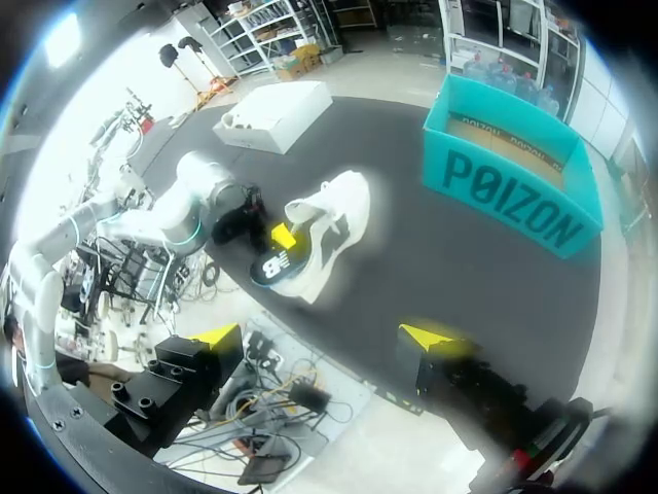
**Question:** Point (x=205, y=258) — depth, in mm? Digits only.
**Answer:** 1635

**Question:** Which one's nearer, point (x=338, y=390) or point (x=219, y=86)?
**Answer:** point (x=338, y=390)

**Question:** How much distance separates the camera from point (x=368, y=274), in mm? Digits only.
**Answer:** 398

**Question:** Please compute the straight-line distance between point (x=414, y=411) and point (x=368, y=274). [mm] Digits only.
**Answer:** 956

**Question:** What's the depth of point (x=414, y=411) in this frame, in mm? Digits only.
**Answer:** 802

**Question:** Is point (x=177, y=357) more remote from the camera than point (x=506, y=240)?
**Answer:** no

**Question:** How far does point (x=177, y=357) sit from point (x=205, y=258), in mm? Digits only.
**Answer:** 1817

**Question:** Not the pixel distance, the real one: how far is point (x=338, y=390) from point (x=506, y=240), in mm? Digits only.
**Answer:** 952

